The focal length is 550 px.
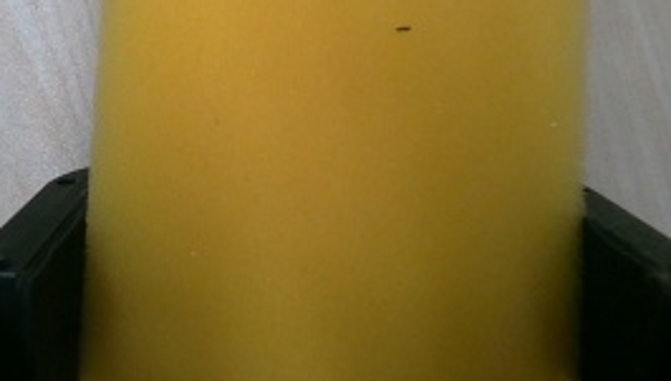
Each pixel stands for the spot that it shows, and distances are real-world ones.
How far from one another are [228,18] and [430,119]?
26 millimetres

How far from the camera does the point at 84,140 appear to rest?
0.10 m

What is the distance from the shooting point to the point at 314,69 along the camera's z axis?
0.06 m

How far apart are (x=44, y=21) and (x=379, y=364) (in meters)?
0.09

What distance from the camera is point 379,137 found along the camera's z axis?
6.4 cm

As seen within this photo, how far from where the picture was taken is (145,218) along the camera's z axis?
0.06 metres

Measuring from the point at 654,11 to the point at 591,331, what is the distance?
7.7 cm

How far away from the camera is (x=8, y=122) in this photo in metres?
0.10

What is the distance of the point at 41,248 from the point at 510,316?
5.7 centimetres

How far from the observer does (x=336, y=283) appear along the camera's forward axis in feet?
0.21

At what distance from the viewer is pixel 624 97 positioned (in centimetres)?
12.1

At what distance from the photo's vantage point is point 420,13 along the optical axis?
65 mm

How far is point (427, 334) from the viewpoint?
2.63 inches

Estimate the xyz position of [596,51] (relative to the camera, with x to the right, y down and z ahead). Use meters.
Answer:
(0.053, -0.029, 0.119)

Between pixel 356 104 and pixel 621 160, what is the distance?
7.9 cm

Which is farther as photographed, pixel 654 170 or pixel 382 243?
pixel 654 170

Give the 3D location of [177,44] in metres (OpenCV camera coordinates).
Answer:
(-0.018, -0.017, 0.061)

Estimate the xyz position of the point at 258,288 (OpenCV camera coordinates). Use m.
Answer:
(-0.009, 0.011, 0.063)

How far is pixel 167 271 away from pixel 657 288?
5.5 centimetres

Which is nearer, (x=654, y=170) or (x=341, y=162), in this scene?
(x=341, y=162)

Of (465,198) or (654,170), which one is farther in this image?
(654,170)
